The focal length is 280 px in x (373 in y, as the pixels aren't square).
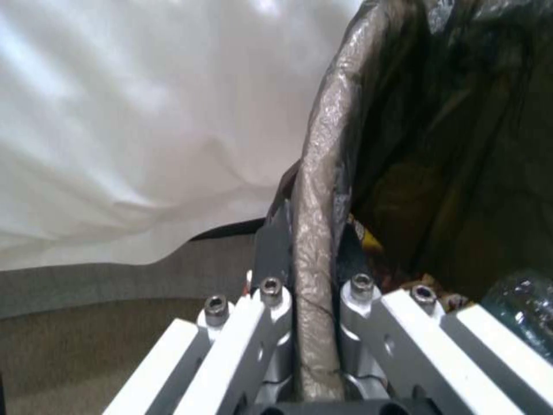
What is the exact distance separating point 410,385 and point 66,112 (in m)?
0.259

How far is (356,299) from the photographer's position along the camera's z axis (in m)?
0.096

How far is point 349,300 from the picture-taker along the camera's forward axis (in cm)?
9.6

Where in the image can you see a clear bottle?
[521, 306]

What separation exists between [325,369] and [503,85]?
176 mm

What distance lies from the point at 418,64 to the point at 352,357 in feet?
0.443

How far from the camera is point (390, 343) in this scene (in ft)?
0.275

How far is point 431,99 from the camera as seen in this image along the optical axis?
7.06 inches

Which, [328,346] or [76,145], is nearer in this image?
[328,346]

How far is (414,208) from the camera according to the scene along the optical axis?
223mm

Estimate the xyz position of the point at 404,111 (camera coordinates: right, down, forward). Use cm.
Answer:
(8.2, -4.7, 17.8)

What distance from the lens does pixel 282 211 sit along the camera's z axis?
5.20 inches

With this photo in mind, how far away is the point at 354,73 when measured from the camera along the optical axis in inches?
4.69

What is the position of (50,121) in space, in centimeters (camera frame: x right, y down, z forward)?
(-17.5, -5.1, 21.5)

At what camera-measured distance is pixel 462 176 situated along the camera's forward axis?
203 mm

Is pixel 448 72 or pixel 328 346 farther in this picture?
pixel 448 72

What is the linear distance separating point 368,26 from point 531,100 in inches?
4.71

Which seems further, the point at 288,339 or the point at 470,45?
the point at 470,45
